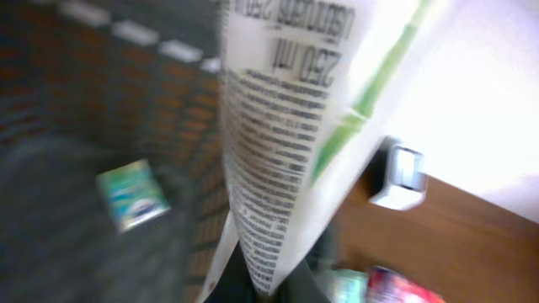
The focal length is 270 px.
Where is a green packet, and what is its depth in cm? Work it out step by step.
Pixel: (137, 203)
Endpoints: (120, 168), (145, 220)
Apparent size = √((145 − 120)² + (220 − 168)²) = 58 px
True size ≈ 7.6 cm
Distance from the camera = focal length × true size ÷ apparent size = 270 × 7.6 ÷ 58 = 35.4 cm
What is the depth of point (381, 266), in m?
0.520
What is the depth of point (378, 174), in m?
0.596
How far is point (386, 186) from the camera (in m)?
0.558
